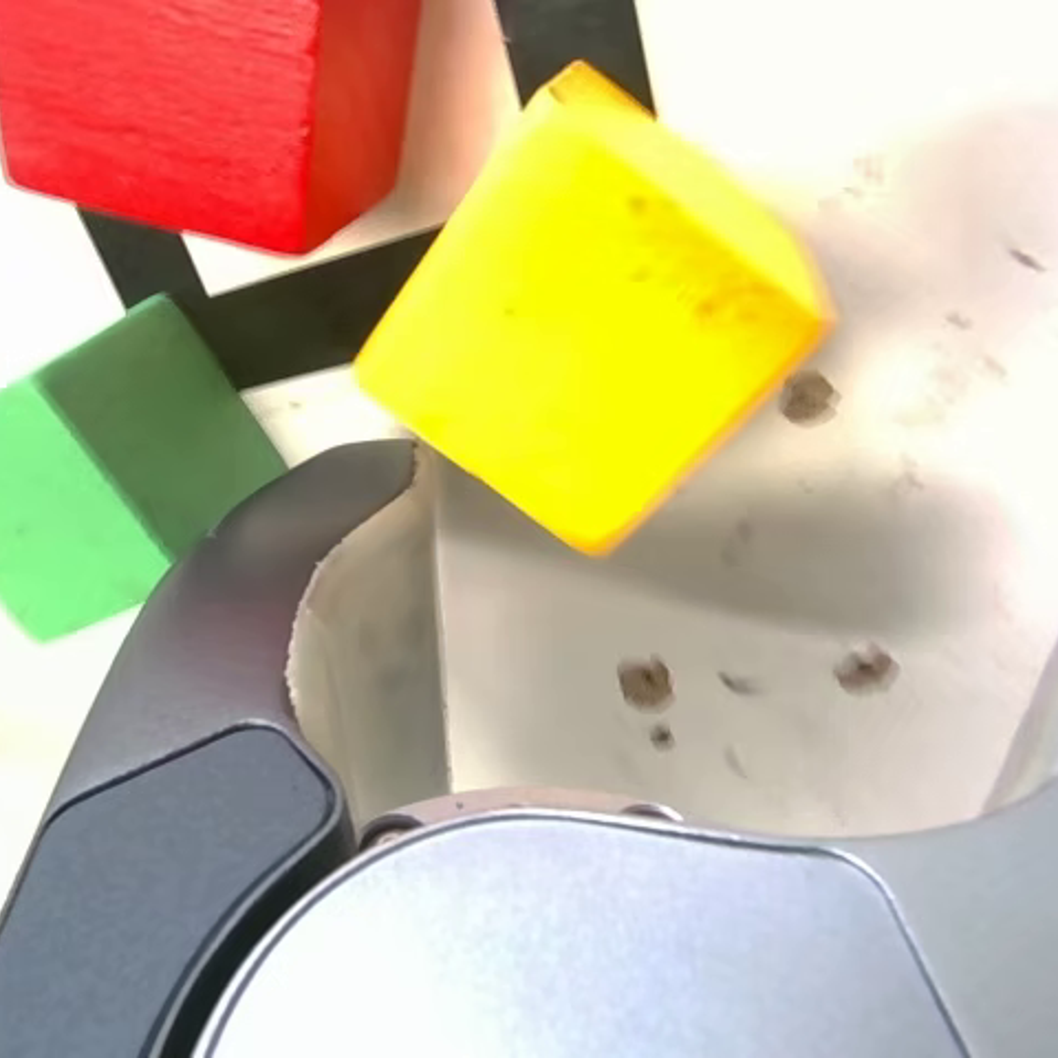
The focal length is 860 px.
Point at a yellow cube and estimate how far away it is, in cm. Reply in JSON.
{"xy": [609, 303], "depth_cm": 9.4}
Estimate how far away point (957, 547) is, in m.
0.139
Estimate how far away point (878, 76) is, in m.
0.110
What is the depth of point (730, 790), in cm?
18.0
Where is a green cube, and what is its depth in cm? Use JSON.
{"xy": [93, 468], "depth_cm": 12.9}
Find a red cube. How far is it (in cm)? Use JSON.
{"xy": [232, 120], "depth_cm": 9.5}
